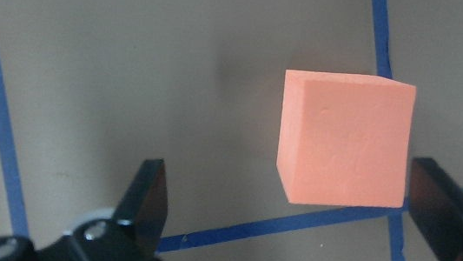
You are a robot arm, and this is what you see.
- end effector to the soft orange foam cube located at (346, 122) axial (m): 0.047
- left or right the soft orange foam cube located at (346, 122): right
